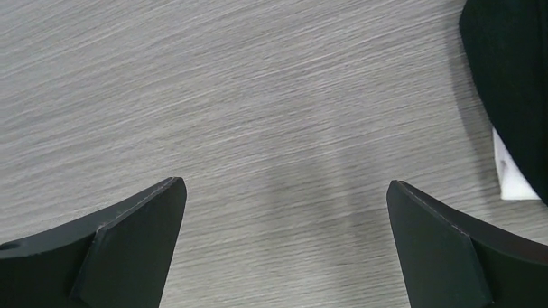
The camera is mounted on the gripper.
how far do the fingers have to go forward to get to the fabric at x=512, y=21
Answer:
~3.4 in.
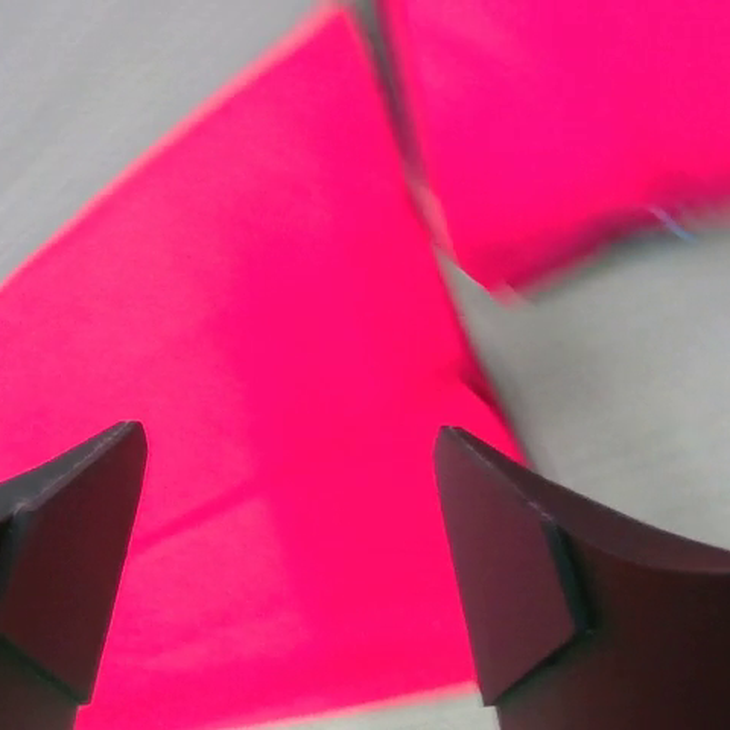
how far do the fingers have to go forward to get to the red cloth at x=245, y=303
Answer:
~6.0 in.
